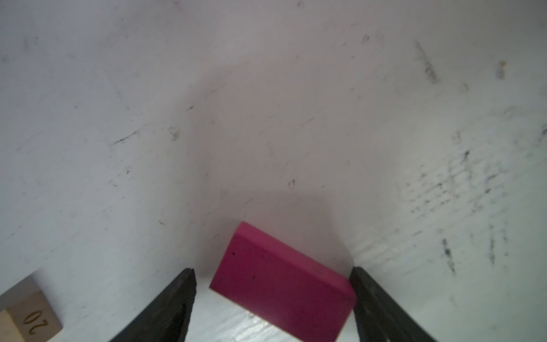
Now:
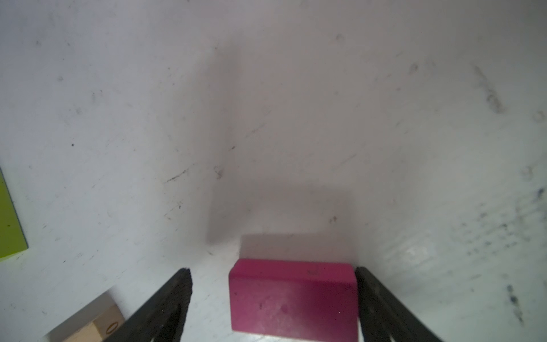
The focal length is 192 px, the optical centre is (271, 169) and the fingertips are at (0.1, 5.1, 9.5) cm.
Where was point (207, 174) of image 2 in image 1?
[161, 136]
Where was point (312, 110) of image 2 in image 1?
[274, 72]
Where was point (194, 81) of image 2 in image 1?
[150, 35]
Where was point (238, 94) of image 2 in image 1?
[197, 51]
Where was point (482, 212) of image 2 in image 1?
[422, 173]
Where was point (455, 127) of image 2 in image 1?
[400, 94]
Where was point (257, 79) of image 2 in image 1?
[219, 37]
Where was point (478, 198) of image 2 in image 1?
[419, 159]
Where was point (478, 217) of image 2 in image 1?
[419, 177]
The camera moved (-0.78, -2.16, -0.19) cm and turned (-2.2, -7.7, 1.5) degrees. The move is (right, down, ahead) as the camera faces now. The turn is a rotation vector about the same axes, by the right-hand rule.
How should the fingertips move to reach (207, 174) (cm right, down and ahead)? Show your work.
Match in image 1: (161, 136)
Lens distortion: small
Corrected for the turn = (161, 136) rotated by (2.2, 7.7, -1.5) degrees = (192, 133)
Disparity in y = 133 - 174 = -41 px
Pixels from centre = 133 - 169 = -36 px
Depth = (focal length · move down - pixels from centre · move ahead) / disparity = (192 · (-2.16) - (-36) · (-0.19)) / (-41) = (-414.72 - 6.84) / (-41) = -421.56 / (-41) = 10.3 cm
Right of the camera = (x - centre x) · depth / focal length = (207 - 271) · 10.3 / 192 = -3.4 cm
Down from the camera = (y - centre y) · depth / focal length = (174 - 169) · 10.3 / 192 = 0.3 cm
Offset = (right, down, depth) - fingertips = (-3.4, 0.3, 10.3) - (0.1, 5.1, 9.5) = (-3.5, -4.8, 0.8) cm
Would the fingertips close on that exact spot? no
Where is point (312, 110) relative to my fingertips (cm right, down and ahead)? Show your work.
Match in image 1: (274, 72)
Lens distortion: small
Corrected for the turn = (274, 72) rotated by (2.2, 7.7, -1.5) degrees = (298, 61)
Disparity in y = 61 - 110 = -49 px
Pixels from centre = 61 - 169 = -108 px
Depth = (focal length · move down - pixels from centre · move ahead) / disparity = (192 · (-2.16) - (-108) · (-0.19)) / (-49) = (-414.72 - 20.52) / (-49) = -435.24 / (-49) = 8.9 cm
Right of the camera ≈ 1.9 cm
Down from the camera ≈ -2.5 cm
Offset = (right, down, depth) - fingertips = (1.9, -2.5, 8.9) - (0.1, 5.1, 9.5) = (1.8, -7.6, -0.6) cm
Would the fingertips close on that exact spot? no
